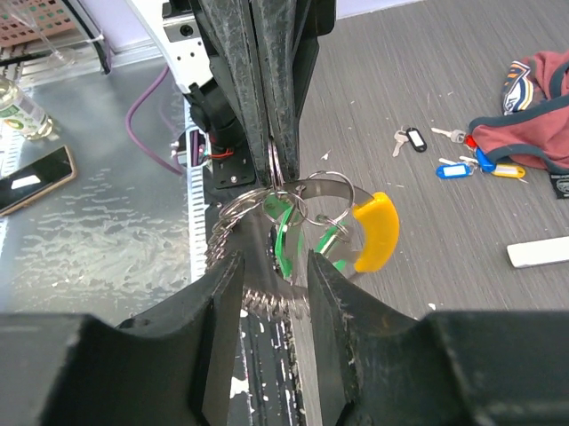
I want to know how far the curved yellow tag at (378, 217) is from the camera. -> 6.1 in.
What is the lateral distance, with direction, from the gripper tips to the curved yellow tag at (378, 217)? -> Right by 1.8 in.
